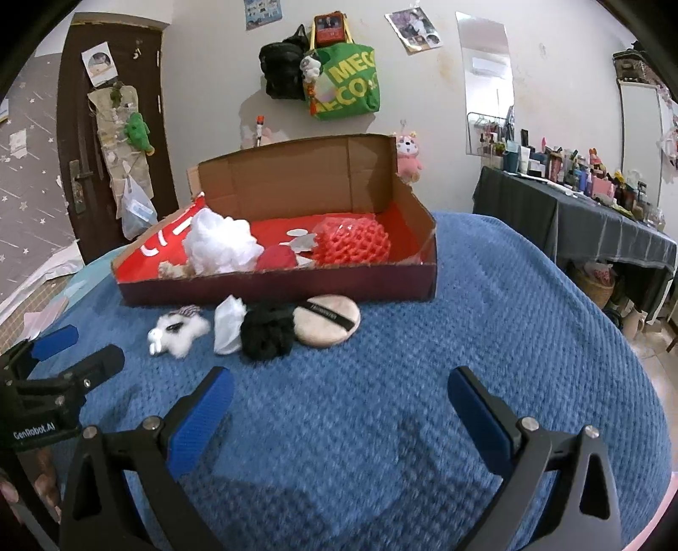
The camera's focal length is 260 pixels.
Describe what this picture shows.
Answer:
A robot's grippers reach over a blue textured surface where an open cardboard box and a row of small soft items sit, with a door, hanging bags, a mirror and a cluttered table in the room behind.
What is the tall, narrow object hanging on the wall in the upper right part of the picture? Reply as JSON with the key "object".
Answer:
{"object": "mirror"}
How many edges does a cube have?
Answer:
A cube has twelve edges.
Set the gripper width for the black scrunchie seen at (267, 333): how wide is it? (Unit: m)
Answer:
0.04
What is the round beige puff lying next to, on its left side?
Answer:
The round beige puff is lying next to a fluffy black bundle.
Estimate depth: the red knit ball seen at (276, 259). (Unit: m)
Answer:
0.25
